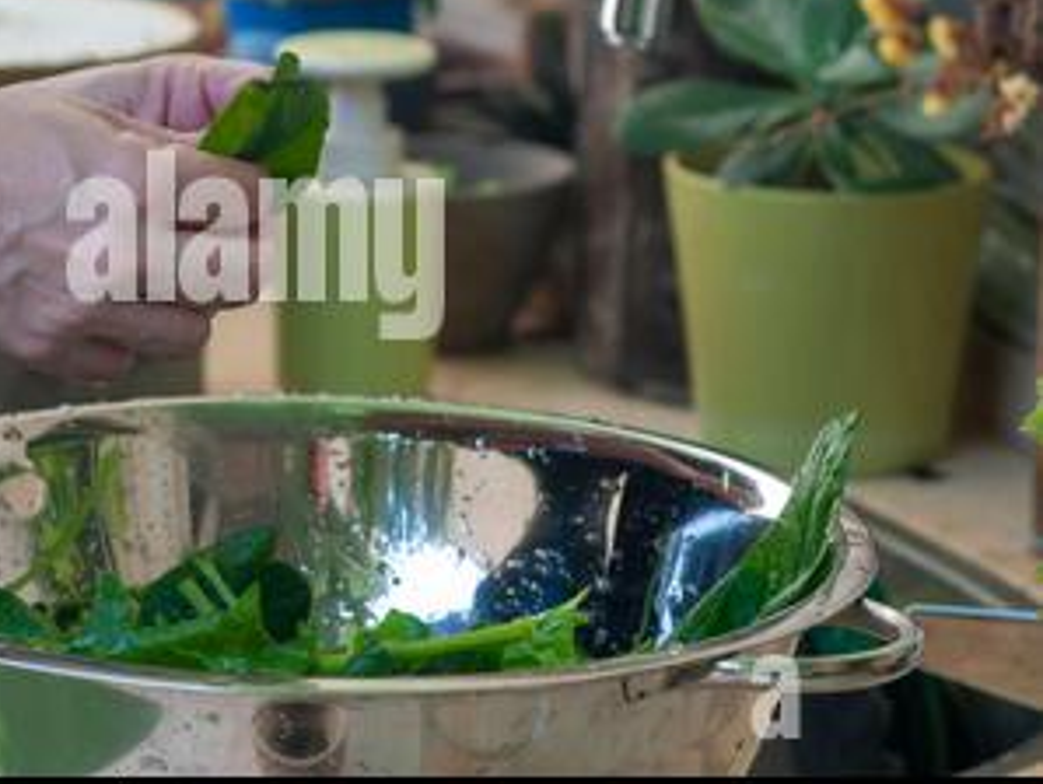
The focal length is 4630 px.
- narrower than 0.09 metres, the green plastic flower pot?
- no
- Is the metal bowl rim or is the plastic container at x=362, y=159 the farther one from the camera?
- the plastic container
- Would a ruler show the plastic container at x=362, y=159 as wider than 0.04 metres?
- yes
